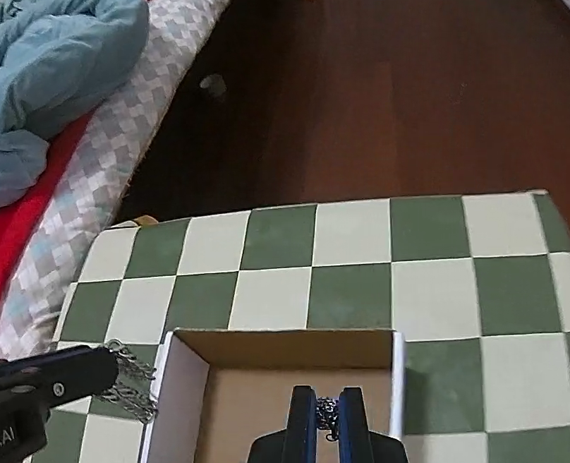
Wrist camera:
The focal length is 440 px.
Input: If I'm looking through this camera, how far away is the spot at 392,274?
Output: 38.6 centimeters
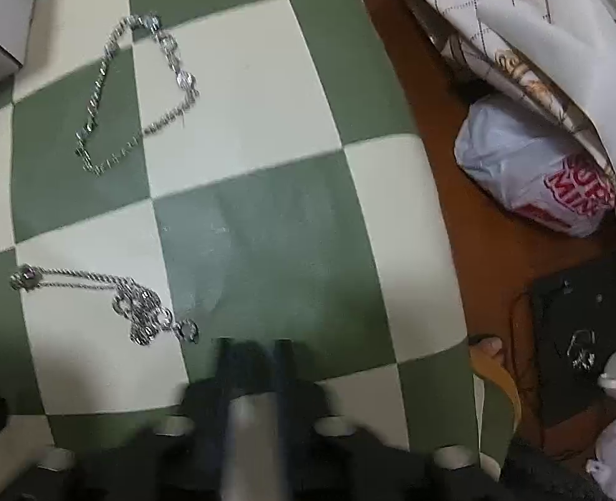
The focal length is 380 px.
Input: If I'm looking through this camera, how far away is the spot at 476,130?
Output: 53.1 centimeters
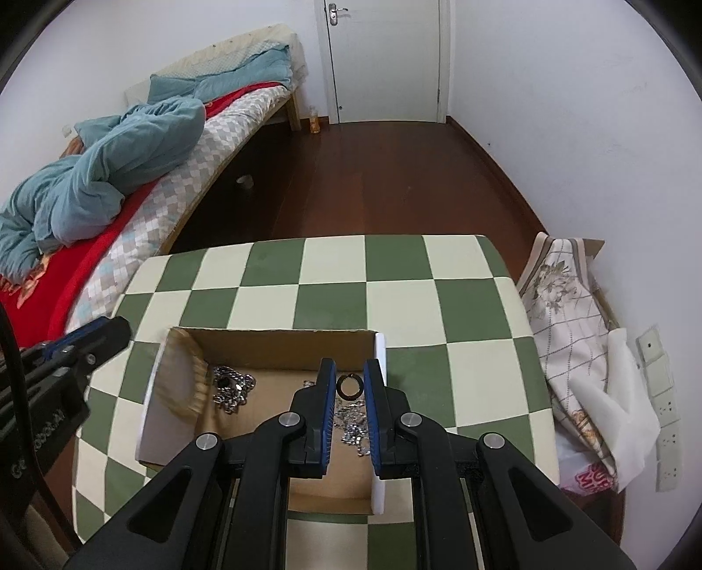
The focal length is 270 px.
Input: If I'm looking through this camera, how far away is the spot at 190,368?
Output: 21.6 centimeters
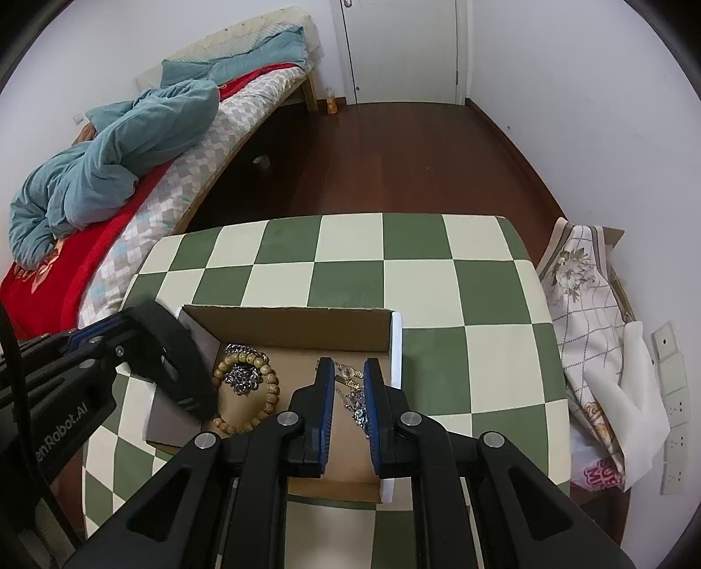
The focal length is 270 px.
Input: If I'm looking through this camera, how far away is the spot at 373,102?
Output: 170.7 centimeters
